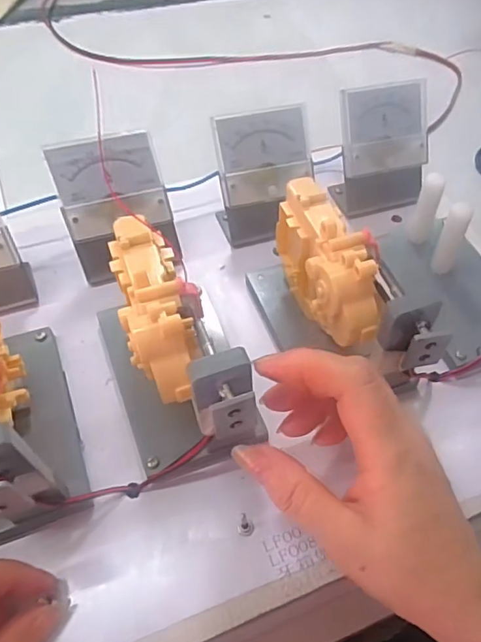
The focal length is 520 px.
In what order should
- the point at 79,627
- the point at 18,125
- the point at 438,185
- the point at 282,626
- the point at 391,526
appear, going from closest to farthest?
the point at 391,526
the point at 79,627
the point at 282,626
the point at 438,185
the point at 18,125

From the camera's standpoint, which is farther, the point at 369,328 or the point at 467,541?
the point at 369,328

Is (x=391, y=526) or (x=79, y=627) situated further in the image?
(x=79, y=627)

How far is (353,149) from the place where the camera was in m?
0.38

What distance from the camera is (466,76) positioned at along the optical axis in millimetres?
658

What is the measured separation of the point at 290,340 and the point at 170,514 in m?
0.13

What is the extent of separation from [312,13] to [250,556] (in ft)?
2.46

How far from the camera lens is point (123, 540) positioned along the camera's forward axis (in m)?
0.26

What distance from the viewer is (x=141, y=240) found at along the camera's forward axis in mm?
280

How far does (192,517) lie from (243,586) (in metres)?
0.04

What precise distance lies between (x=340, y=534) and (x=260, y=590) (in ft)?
0.21

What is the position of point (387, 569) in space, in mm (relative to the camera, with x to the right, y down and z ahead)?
(63, 106, 202)

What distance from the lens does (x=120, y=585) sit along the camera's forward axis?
0.24 m

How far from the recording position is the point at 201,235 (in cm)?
40.1

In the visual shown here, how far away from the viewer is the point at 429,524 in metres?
0.20

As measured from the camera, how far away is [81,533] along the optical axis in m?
0.26

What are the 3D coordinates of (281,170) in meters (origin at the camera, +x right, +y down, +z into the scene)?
(0.031, -0.100, 0.371)

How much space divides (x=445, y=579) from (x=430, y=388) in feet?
0.45

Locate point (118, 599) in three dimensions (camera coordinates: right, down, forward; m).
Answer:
(-0.058, 0.135, 0.242)

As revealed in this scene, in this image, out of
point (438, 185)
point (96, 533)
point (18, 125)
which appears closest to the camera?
point (96, 533)

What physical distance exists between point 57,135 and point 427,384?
48.3 centimetres

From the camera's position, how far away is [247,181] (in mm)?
366
